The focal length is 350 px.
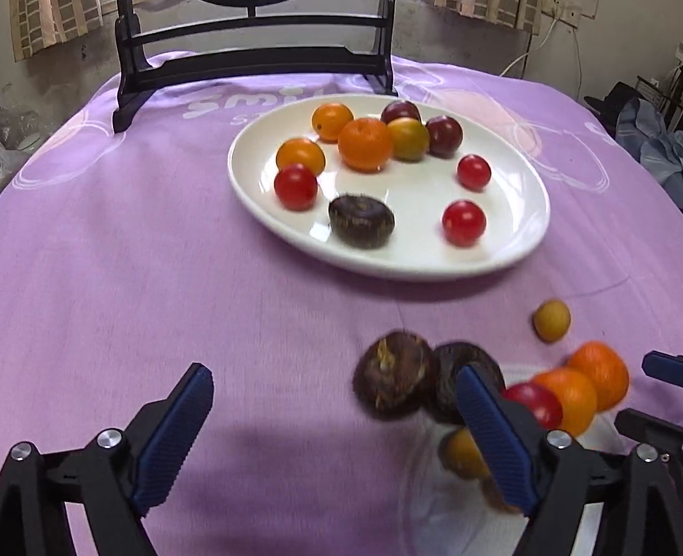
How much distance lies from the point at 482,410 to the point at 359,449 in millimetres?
77

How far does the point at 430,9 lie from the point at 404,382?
1.104 meters

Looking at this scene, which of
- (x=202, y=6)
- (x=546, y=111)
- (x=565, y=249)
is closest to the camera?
(x=565, y=249)

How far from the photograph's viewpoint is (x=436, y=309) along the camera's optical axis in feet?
0.663

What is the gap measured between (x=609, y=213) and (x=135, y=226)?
1.485 ft

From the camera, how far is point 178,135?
0.308 m

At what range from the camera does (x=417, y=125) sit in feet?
0.911

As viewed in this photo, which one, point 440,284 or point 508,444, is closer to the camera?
point 508,444

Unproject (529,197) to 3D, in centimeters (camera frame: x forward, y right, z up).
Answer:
(24.9, 15.4, 6.6)

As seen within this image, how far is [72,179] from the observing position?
25.5 centimetres

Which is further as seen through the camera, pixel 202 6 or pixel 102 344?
pixel 202 6

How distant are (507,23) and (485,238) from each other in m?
0.897

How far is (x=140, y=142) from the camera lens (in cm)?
30.2

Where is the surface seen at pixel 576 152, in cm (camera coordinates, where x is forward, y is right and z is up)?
(36.1, 31.3, 16.5)

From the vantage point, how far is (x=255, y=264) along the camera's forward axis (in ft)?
0.700

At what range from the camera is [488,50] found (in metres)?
0.887

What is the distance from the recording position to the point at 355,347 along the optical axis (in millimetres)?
182
